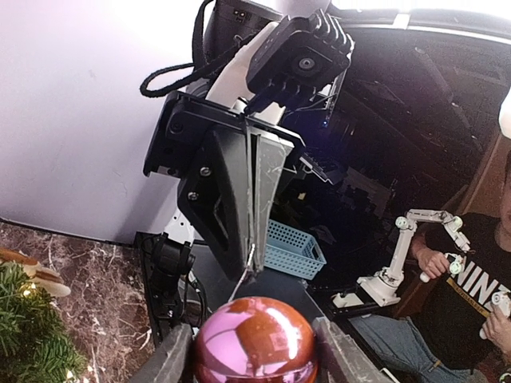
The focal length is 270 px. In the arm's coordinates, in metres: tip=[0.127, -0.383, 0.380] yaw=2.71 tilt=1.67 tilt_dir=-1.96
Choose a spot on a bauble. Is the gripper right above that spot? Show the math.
Bauble: pixel (254, 339)
Going straight down, the gripper lands at: (255, 337)
Offset right in the picture ≈ -0.005 m
Offset up in the picture ≈ -0.012 m
Picture right, in the arm's axes = (cos(yaw), sin(yaw)) = (cos(2.71), sin(2.71)) = (-0.908, 0.418)
Picture up, in the arm's axes = (-sin(yaw), cos(yaw)) = (-0.418, -0.908)
Move = offset right · picture right + offset up · picture up = -0.005 · (-0.908, 0.418) + (-0.012) · (-0.418, -0.908) = (0.010, 0.009) m
Goal = tip + move = (0.127, -0.383) + (0.010, 0.009) = (0.137, -0.374) m
Distance to move = √(0.010² + 0.009²) = 0.013 m
Lined up (within 0.02 m)? 0.013 < 0.02, so yes
